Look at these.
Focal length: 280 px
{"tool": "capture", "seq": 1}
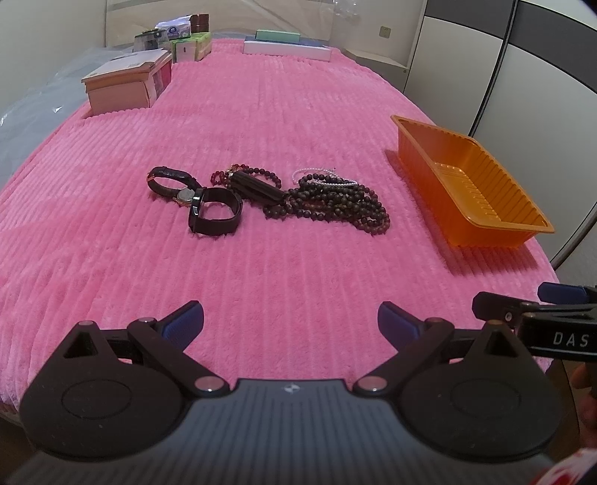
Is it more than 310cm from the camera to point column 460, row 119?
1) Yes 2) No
2
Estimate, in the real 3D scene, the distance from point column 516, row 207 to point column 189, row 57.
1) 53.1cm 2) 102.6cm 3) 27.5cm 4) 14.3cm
2
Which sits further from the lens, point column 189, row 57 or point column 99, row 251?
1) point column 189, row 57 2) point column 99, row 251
1
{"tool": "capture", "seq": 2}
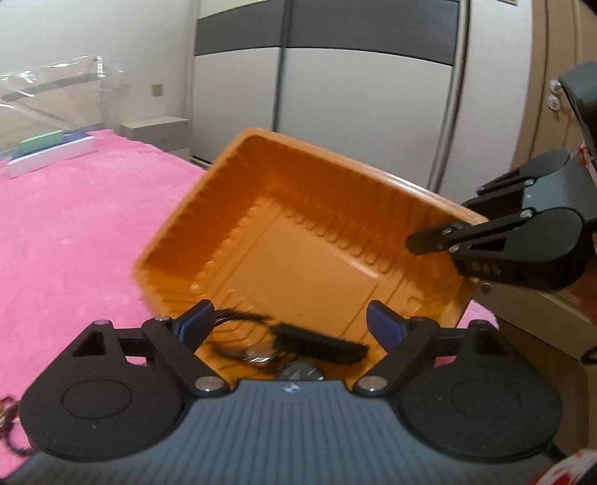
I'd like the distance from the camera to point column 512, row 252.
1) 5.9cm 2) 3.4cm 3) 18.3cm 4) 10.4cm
4
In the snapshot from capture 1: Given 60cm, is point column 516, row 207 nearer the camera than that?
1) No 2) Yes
2
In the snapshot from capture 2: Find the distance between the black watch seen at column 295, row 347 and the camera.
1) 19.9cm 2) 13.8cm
1
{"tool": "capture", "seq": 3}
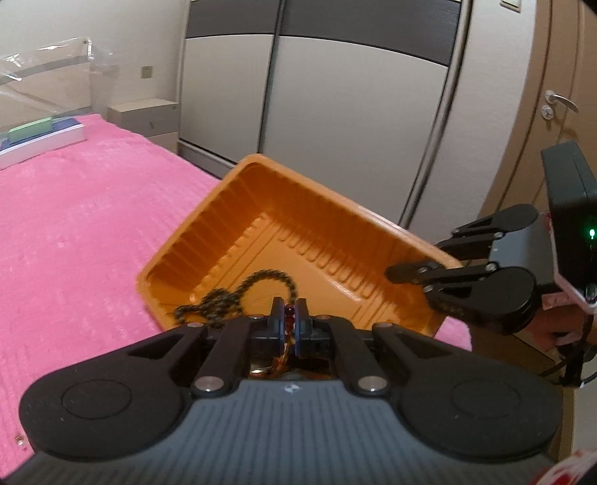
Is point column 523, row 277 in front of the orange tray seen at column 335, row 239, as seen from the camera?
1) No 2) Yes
2
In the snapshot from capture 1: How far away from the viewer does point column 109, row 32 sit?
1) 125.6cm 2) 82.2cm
1
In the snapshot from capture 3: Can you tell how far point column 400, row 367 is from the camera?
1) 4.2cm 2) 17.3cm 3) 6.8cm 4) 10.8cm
3
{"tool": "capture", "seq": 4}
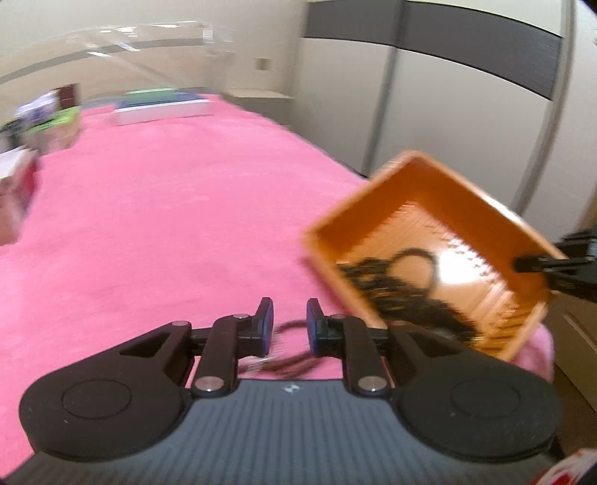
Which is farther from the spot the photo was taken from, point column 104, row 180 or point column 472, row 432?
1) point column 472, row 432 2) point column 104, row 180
2
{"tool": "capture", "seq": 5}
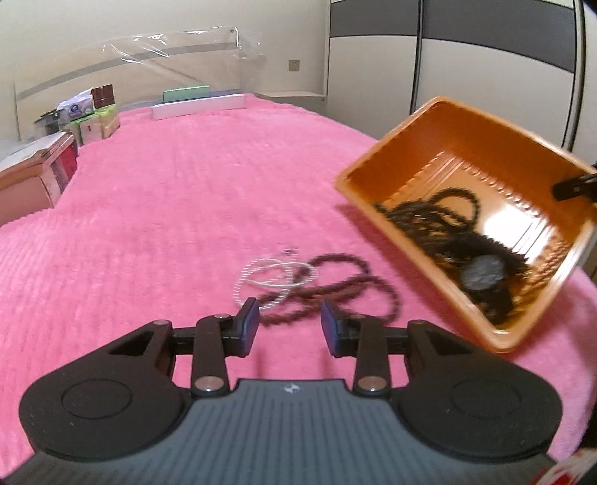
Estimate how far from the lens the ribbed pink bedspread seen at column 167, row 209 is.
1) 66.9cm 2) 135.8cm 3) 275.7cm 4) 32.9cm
4
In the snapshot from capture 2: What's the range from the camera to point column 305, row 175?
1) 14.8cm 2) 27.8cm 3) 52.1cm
2
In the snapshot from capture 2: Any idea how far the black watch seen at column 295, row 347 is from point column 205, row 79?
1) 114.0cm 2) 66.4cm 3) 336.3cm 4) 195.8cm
4
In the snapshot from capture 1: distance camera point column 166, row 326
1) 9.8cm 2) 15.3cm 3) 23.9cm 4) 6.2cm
1
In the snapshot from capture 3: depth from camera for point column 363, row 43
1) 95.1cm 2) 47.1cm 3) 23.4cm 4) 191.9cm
1
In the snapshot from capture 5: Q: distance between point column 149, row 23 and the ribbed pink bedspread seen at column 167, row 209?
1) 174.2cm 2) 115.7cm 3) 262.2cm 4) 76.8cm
1
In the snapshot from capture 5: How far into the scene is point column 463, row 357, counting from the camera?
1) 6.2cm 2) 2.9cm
1
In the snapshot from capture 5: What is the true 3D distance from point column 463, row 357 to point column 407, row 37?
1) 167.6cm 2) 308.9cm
1
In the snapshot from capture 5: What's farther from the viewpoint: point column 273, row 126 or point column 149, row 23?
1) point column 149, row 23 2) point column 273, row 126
1
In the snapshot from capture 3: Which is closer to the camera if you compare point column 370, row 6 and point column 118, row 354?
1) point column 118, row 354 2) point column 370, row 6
1
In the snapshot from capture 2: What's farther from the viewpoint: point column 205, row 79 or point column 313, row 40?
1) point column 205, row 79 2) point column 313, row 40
1
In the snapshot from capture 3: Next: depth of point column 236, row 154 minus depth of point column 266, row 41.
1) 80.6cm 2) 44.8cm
2
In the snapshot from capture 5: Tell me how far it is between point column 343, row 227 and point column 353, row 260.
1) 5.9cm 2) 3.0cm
1
